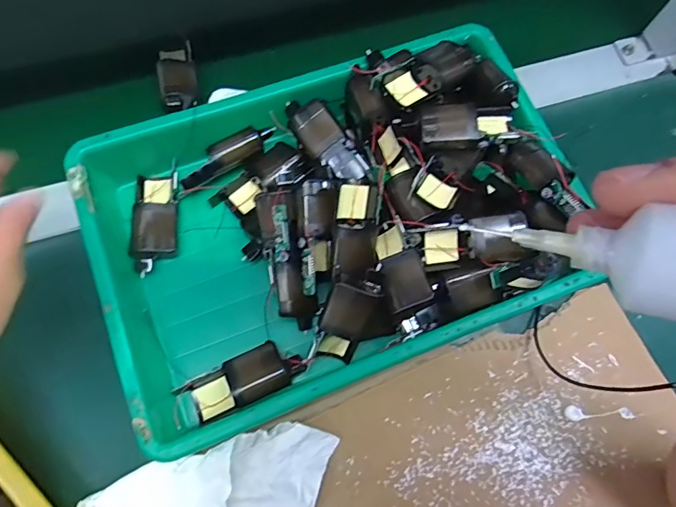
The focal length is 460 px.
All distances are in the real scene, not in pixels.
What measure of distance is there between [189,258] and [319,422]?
17.4cm

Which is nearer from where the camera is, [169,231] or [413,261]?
[413,261]

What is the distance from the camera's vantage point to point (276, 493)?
1.080 feet

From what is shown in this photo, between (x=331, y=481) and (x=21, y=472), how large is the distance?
0.22 meters

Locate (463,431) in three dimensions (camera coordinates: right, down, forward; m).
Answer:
(0.098, 0.140, 0.361)

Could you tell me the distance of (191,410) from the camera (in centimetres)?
36.1

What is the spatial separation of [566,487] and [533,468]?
28 mm

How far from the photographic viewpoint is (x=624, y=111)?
0.50 meters

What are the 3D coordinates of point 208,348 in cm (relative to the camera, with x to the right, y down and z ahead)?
(-11.2, 8.2, 39.5)

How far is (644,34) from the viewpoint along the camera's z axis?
489mm

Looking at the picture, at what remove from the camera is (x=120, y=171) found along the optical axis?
400mm

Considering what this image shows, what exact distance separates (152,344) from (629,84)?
0.52 m

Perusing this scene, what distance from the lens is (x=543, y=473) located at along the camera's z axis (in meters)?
0.35

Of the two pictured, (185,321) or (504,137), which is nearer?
(504,137)

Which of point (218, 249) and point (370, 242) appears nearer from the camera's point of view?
point (370, 242)

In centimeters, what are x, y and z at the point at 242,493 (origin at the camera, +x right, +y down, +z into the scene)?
(-6.9, 17.3, 33.0)

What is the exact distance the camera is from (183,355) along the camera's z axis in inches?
15.12

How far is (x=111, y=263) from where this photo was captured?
33.9 cm

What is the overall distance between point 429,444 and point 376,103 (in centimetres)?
27.1

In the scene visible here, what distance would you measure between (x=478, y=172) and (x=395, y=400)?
0.20 metres

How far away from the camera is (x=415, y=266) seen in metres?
0.34
